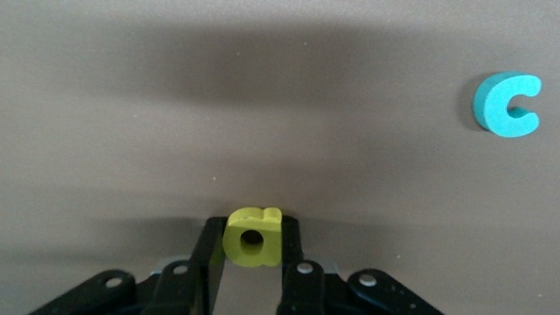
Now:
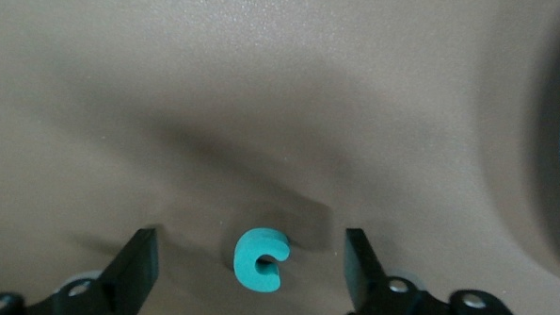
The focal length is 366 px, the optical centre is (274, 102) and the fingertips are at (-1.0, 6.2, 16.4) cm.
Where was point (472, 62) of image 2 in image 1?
out of view
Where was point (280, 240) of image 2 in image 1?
[526, 75]
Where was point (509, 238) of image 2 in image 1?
out of view
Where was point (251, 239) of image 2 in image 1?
[494, 85]
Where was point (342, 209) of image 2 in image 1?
out of view
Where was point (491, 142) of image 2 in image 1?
out of view
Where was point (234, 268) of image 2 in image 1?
[486, 120]
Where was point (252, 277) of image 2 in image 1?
[507, 124]
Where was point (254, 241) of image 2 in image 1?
[499, 86]
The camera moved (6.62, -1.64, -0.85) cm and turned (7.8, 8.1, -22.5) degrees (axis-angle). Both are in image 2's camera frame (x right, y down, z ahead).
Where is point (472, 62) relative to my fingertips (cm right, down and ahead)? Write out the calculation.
Same point in image 1: out of view, so can't triangulate
Depth ≈ 15.6 cm
Right of the camera ≈ 8.6 cm
Down from the camera ≈ -1.7 cm
From the fingertips = (right, down, depth) - fingertips = (8.6, -1.7, 15.6) - (-1.0, 6.2, 16.4) = (9.6, -7.9, -0.8) cm
Between the fingers? no
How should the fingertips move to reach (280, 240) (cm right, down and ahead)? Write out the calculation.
Same point in image 1: (526, 75)
Lens distortion: small
With the camera's turn undone = (526, 75) rotated by (-7.8, -8.1, 22.5) degrees = (443, 207)
Shift in x = 443 - 280 = 163 px
Pixels from centre = 443 - 274 = 169 px
Depth = (focal length * move right - pixels from centre * move ahead) / shift = (366 * 6.62 - 169 * (-0.85)) / 163 = (2422.92 - (-143.65)) / 163 = 2566.57 / 163 = 15.7 cm
Right of the camera = (x - centre x) * depth / focal length = (280 - 274) * 15.7 / 366 = 0.3 cm
Down from the camera = (y - centre y) * depth / focal length = (240 - 102) * 15.7 / 366 = 5.9 cm
From the fingertips = (right, down, depth) - fingertips = (0.3, 5.9, 15.7) - (-1.0, 6.2, 16.4) = (1.3, -0.3, -0.7) cm
Between the fingers? yes
